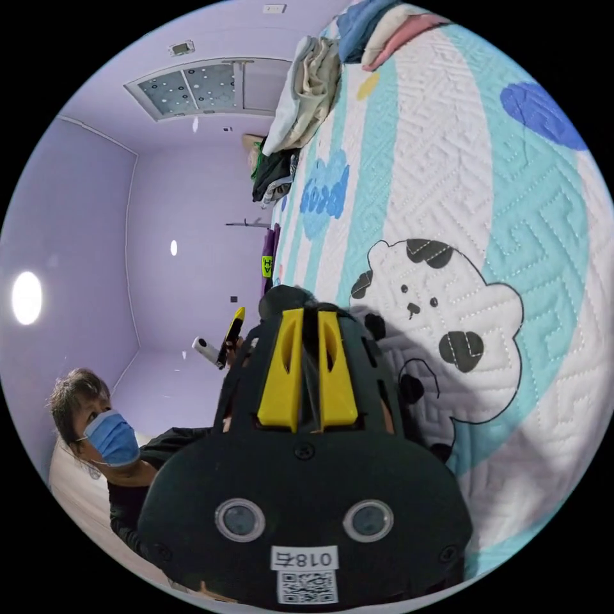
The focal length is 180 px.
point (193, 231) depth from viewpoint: 231cm
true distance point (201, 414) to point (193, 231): 272cm
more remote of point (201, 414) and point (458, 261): point (201, 414)
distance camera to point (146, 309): 253cm
